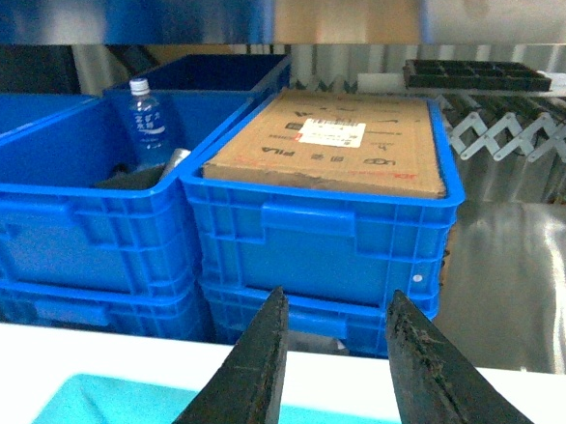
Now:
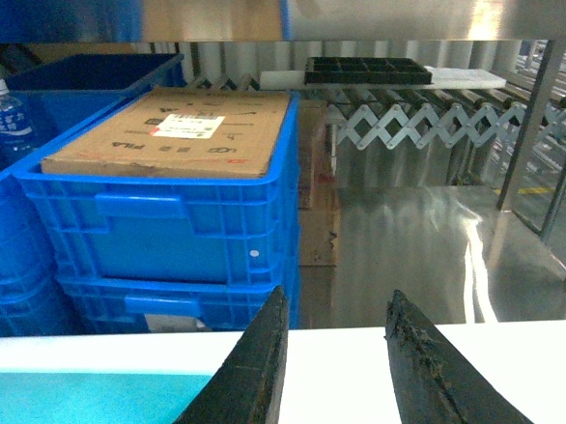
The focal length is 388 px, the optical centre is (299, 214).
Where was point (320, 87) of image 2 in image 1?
[422, 91]
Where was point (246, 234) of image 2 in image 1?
[416, 257]
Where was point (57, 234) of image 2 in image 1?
[210, 240]
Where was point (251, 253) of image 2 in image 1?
[414, 278]
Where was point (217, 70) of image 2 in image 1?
[309, 71]
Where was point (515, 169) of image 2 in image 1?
out of view
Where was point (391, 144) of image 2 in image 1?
[499, 155]
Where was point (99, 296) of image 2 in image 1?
[240, 306]
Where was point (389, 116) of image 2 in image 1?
[501, 125]
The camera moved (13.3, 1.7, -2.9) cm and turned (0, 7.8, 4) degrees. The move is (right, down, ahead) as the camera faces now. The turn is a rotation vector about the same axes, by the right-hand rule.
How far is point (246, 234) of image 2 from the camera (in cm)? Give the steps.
In image 1: (416, 257)
Lens distortion: small
Corrected for the turn = (416, 257) rotated by (0, -7.8, -4) degrees = (363, 249)
Shift in x = 363 - 246 = 117 px
Pixels from centre = 363 - 299 = 64 px
Depth = (focal length * move right - pixels from centre * move ahead) / shift = (388 * 13.3 - 64 * (-2.9)) / 117 = (5160.4 - (-185.6)) / 117 = 5346 / 117 = 45.7 cm
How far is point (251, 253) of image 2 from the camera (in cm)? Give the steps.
In image 1: (414, 278)
Lens distortion: small
Corrected for the turn = (414, 278) rotated by (0, -7.8, -4) degrees = (362, 270)
Shift in x = 362 - 251 = 111 px
Pixels from centre = 362 - 299 = 63 px
Depth = (focal length * move right - pixels from centre * move ahead) / shift = (388 * 13.3 - 63 * (-2.9)) / 111 = (5160.4 - (-182.7)) / 111 = 5343.1 / 111 = 48.1 cm
